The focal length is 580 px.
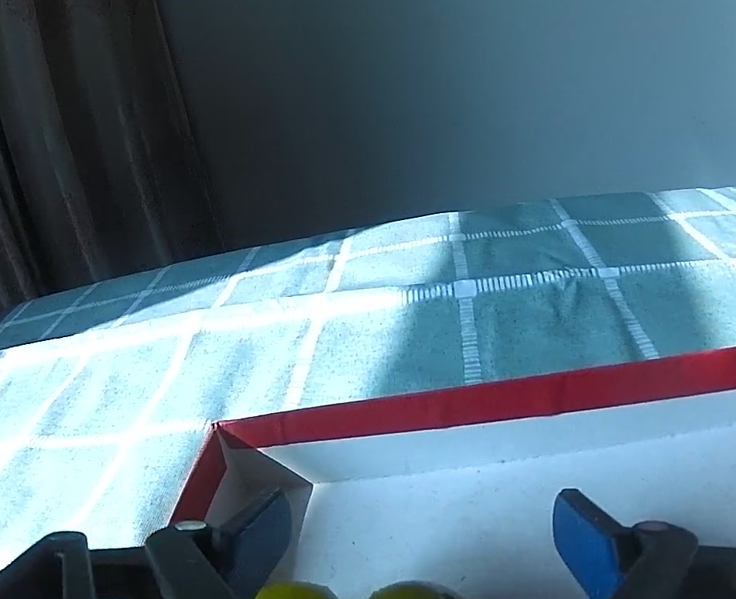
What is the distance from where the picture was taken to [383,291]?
0.36m

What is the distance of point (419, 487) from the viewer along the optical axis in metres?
0.21

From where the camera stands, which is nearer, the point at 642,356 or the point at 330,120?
the point at 642,356

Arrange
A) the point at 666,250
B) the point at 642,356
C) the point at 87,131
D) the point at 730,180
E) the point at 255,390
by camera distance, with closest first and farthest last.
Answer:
the point at 642,356
the point at 255,390
the point at 666,250
the point at 730,180
the point at 87,131

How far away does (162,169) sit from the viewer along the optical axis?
114.6cm

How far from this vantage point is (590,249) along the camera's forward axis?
1.239ft

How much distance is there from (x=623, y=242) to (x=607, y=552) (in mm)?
328

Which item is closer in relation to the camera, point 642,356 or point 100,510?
point 100,510

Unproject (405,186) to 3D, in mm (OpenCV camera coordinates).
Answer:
(67, -213, 1075)

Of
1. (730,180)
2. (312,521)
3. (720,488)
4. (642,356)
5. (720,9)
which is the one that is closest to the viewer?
(720,488)

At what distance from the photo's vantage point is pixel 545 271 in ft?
1.17

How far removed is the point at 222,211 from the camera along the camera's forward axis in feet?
4.02

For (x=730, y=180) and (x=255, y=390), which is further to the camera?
(x=730, y=180)

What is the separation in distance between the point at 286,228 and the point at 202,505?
1.03m

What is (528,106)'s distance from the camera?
0.93m

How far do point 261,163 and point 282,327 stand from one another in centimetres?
85.7

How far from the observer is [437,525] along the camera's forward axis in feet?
0.63

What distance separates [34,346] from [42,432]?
0.14 meters

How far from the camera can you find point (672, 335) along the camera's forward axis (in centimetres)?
26.8

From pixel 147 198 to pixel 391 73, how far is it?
0.52 m

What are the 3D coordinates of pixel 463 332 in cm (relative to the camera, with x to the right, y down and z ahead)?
(5.2, 1.8, 31.3)

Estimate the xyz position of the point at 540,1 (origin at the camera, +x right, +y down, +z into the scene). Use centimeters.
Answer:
(27.0, -50.0, 83.6)

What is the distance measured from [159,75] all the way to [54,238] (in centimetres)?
44.1
